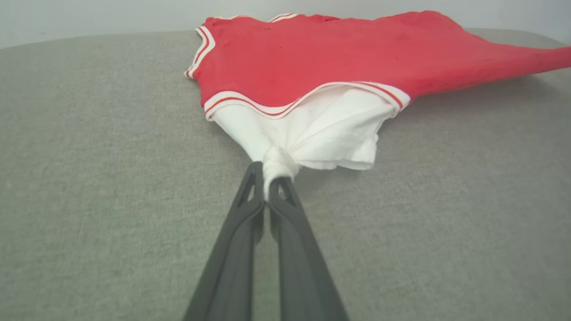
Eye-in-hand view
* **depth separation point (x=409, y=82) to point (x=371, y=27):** 0.113m
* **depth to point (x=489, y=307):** 0.146m
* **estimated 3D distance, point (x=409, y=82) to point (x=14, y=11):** 0.680m
